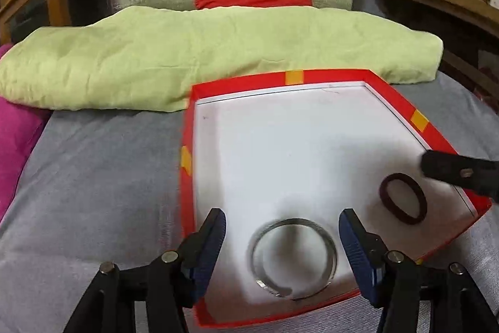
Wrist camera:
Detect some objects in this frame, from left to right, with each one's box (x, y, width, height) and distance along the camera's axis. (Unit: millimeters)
- white tray: [181, 70, 309, 257]; 224 mm
- dark brown bracelet: [379, 173, 49, 52]; 167 mm

